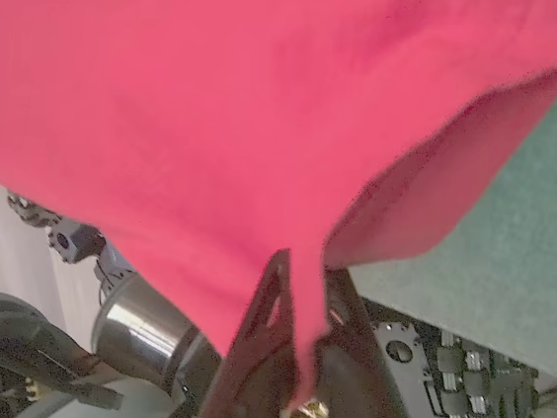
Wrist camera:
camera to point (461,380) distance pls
0.368 m
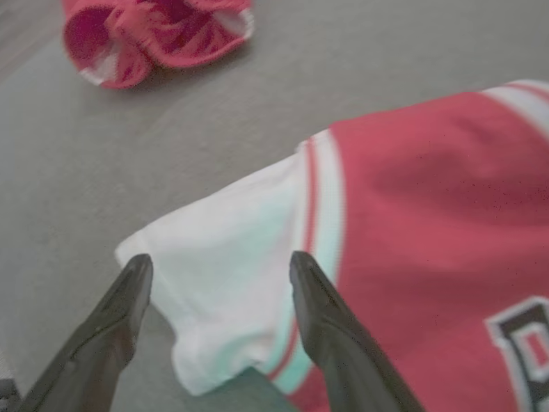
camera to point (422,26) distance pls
0.257 m
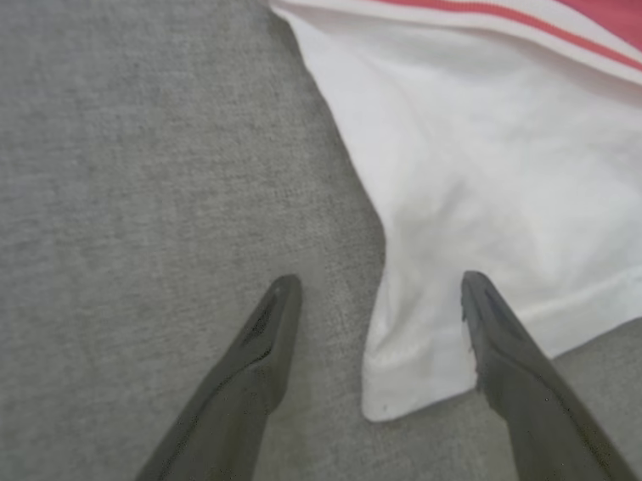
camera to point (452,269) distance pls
0.102 m
